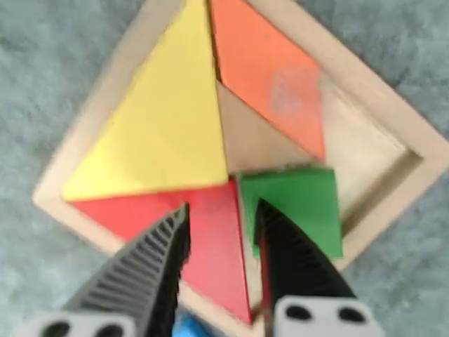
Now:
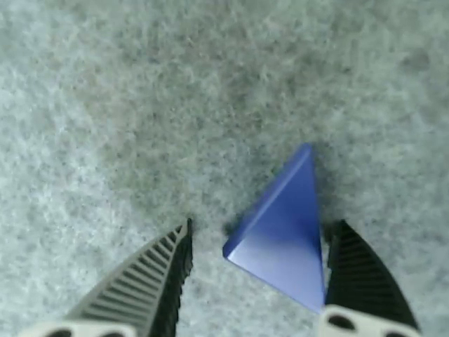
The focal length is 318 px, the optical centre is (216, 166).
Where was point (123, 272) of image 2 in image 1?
on the gripper
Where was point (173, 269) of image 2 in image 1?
on the gripper
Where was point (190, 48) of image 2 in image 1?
out of view
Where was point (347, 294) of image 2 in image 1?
on the gripper
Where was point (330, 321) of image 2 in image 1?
on the gripper
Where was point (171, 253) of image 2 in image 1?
on the gripper
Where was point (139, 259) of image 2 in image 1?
on the gripper
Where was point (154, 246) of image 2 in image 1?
on the gripper
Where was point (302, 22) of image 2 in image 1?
out of view
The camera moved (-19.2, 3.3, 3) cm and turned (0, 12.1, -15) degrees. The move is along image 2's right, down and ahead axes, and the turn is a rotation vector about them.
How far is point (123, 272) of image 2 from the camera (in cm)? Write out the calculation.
Same point in image 1: it moves with the camera, so can't triangulate
Estimated depth ≈ 9.1 cm
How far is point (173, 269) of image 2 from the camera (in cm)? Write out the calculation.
Same point in image 1: it moves with the camera, so can't triangulate
Estimated depth ≈ 9.7 cm
